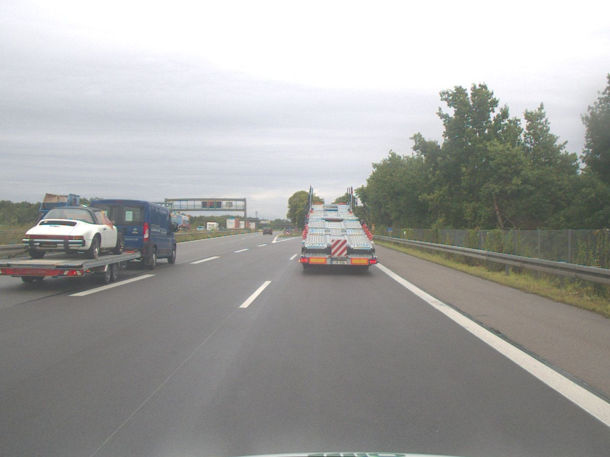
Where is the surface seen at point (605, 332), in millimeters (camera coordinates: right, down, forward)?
(4539, 1499, 9173)

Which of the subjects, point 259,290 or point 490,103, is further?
point 490,103

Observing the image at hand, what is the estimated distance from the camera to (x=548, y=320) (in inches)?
404

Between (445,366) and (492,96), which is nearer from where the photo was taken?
(445,366)

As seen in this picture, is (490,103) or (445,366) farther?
(490,103)

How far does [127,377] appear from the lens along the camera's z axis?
6.21m

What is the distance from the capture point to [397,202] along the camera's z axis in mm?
76337

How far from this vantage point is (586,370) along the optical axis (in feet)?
21.8

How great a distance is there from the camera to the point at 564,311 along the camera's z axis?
11.5 meters

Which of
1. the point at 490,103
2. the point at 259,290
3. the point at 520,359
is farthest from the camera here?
the point at 490,103

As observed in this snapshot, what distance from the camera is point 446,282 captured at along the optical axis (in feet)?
57.7

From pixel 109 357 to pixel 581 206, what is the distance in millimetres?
30026

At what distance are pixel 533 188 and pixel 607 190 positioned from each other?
11.0 metres

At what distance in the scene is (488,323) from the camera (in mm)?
9721

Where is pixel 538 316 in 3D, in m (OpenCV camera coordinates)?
(4.10, 1.47, 10.67)

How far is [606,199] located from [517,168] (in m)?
7.35

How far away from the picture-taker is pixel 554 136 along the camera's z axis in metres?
40.1

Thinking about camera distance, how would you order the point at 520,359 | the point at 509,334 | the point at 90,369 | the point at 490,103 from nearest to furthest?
the point at 90,369
the point at 520,359
the point at 509,334
the point at 490,103

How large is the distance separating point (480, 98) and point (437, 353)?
3881 centimetres

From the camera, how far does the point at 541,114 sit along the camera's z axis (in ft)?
132

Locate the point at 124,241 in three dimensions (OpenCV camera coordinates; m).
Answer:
(-5.61, 0.38, 19.37)

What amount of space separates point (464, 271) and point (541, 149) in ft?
69.8

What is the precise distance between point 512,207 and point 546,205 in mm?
3116
